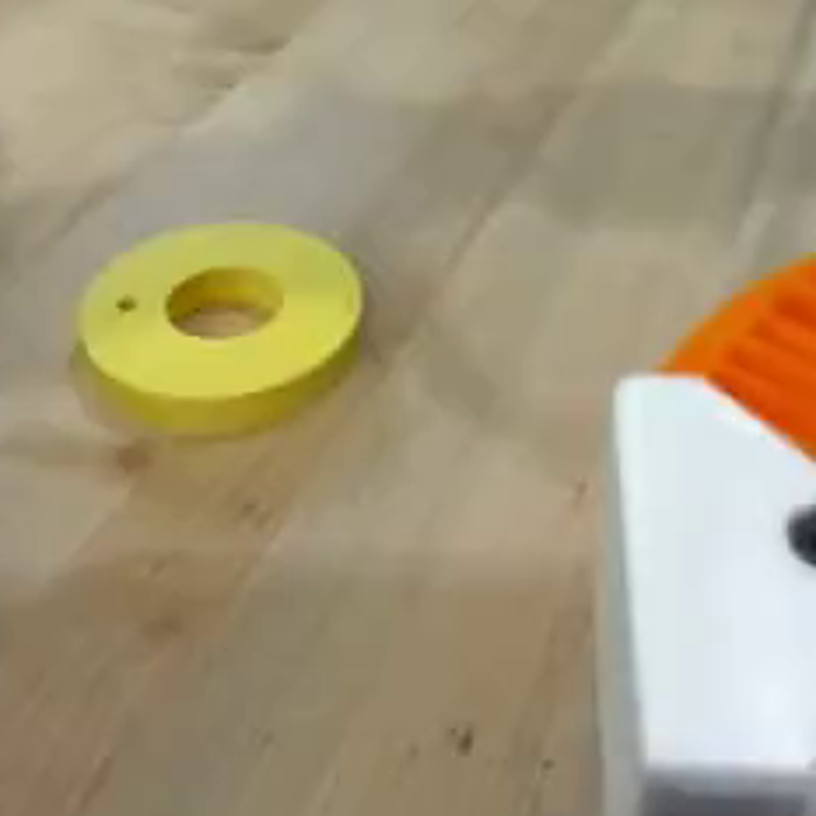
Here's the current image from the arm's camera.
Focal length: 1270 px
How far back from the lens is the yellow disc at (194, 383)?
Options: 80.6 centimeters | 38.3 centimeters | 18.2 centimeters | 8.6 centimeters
38.3 centimeters
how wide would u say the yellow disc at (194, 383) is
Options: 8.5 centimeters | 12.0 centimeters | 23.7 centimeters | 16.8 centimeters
8.5 centimeters
